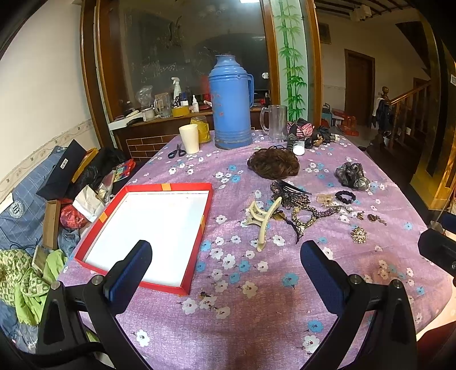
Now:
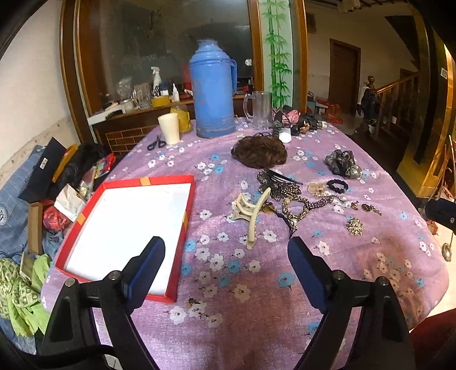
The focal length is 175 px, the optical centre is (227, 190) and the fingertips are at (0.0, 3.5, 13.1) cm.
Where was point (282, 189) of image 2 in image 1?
[292, 199]
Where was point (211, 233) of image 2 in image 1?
[225, 236]
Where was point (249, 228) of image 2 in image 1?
[259, 233]
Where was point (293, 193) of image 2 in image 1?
[303, 203]
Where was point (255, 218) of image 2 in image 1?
[265, 223]
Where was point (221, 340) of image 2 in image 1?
[226, 331]
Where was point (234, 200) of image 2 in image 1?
[247, 207]
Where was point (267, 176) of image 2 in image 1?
[279, 187]
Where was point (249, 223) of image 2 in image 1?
[260, 228]
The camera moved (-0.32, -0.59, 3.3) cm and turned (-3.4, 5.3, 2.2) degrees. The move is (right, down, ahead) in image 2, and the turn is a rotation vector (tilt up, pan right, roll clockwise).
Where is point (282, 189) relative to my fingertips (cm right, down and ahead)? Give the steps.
In image 1: (292, 199)
Lens distortion: small
Without the rotation = (292, 199) rotated by (3.4, -5.3, -2.2) degrees = (274, 186)
Disparity in x = 274 − 282 = -8 px, too small to triangulate
Depth by eye ≈ 33.4 cm
Right of the camera ≈ 10.9 cm
Down from the camera ≈ -0.2 cm
From the fingertips = (right, down, depth) − fingertips = (10.9, -0.2, 33.4) − (0.0, 3.5, 13.1) = (10.9, -3.7, 20.3) cm
Between the fingers? no
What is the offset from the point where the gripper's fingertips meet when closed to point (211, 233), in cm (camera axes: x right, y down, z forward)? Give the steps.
In image 1: (225, 236)
Lens distortion: small
Without the rotation = (225, 236) rotated by (3.4, -5.3, -2.2) degrees = (210, 226)
Disparity in y = 226 − 233 = -7 px, too small to triangulate
Depth by eye ≈ 28.9 cm
Right of the camera = (x − centre x) × depth ÷ focal length = (211 − 227) × 28.9 ÷ 175 = -2.6 cm
Down from the camera = (y − centre y) × depth ÷ focal length = (233 − 190) × 28.9 ÷ 175 = 7.1 cm
From the fingertips = (right, down, depth) − fingertips = (-2.6, 7.1, 28.9) − (0.0, 3.5, 13.1) = (-2.6, 3.6, 15.8) cm
Between the fingers? no
